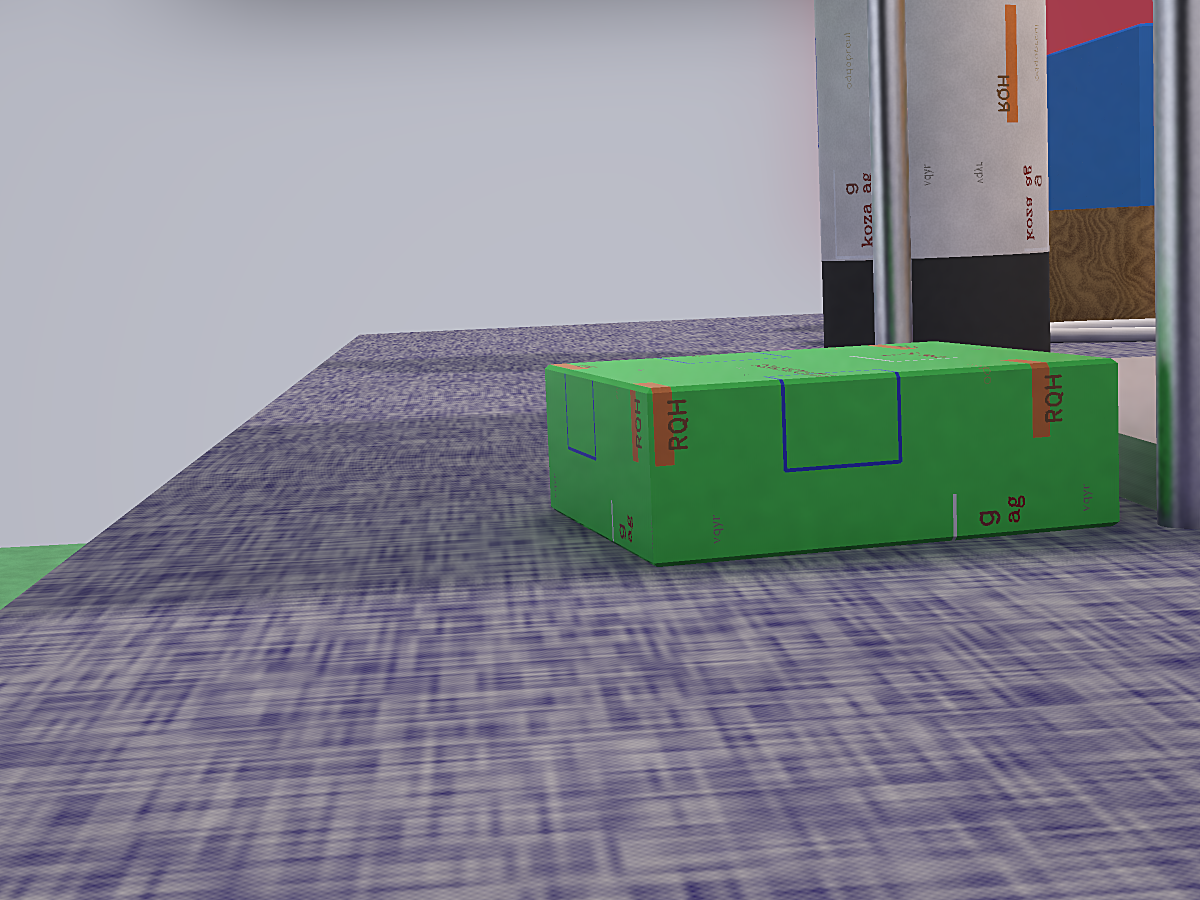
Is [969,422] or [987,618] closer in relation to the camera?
[987,618]

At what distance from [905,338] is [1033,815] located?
36.2cm

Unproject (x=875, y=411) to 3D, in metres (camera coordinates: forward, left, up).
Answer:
(0.293, -0.044, 0.006)

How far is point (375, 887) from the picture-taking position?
14.8 centimetres

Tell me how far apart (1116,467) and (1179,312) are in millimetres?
28

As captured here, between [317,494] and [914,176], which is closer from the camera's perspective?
[317,494]

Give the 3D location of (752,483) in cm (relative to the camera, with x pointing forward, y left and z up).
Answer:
(28.9, -2.4, -0.5)

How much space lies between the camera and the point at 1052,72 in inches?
103.86

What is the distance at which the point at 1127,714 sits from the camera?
19.0 centimetres

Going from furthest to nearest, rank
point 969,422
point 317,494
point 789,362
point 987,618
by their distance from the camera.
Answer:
point 317,494 → point 789,362 → point 969,422 → point 987,618

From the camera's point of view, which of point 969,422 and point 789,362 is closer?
point 969,422

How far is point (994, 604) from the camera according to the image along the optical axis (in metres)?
0.248

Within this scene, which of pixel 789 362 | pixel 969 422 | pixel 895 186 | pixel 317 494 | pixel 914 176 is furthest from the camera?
pixel 914 176

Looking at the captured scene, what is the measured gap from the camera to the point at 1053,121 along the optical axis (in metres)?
2.645

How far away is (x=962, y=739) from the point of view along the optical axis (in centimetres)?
18.4

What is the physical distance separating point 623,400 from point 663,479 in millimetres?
18

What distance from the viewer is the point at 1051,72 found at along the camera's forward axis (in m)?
2.643

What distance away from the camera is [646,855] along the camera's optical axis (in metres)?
0.153

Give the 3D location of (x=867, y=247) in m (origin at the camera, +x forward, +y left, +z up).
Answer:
(0.686, -0.101, 0.076)

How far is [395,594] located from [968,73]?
17.93 inches

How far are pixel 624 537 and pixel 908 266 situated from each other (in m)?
0.234

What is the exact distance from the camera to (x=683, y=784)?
0.566 feet
